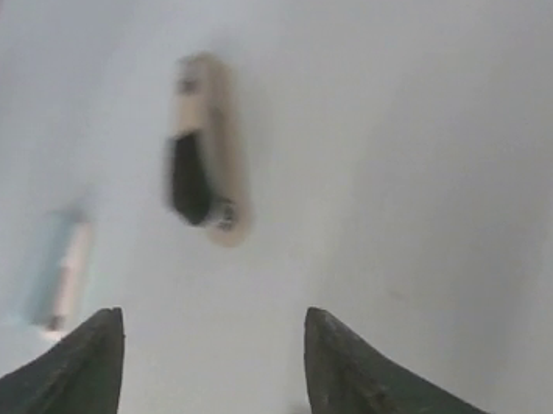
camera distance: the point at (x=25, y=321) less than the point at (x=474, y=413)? No.
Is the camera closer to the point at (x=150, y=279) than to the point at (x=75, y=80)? Yes.
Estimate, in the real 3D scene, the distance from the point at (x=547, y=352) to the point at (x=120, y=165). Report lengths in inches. 14.2 inches.
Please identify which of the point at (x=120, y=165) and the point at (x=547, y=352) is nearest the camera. The point at (x=547, y=352).
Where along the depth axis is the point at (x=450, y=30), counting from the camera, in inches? 16.0 inches.
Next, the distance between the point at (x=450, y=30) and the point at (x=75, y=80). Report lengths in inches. 14.3 inches.
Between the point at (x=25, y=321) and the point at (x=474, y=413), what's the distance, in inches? 20.0 inches.
